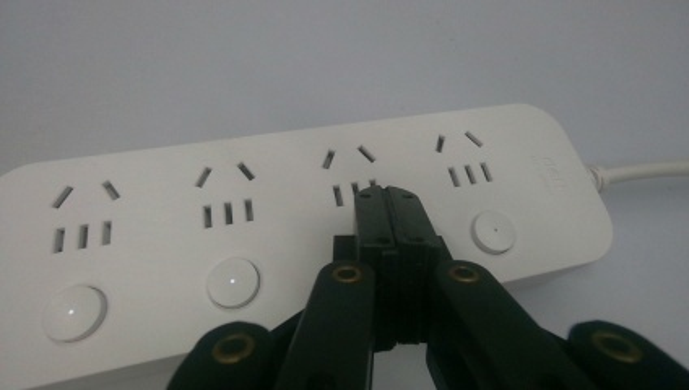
Query: I'm checking: the white power strip at (268, 202) further than 70 mm from the camera? (Y/N)
Result: Y
Query: I'm checking: point (257, 36) further than 300 mm from the camera? (Y/N)
Result: N
Query: I'm checking: point (654, 60) further than 400 mm from the camera? (Y/N)
Result: N
Query: I'm checking: point (49, 267) further than 70 mm from the camera? (Y/N)
Result: Y
Query: I'm checking: point (101, 41) further than 400 mm from the camera? (Y/N)
Result: N
